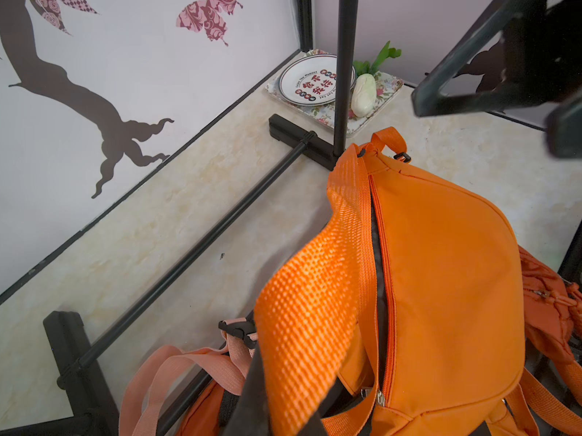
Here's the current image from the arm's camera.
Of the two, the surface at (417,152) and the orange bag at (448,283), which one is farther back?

The surface at (417,152).

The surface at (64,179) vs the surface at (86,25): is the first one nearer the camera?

No.

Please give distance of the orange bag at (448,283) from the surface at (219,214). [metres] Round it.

0.39m.

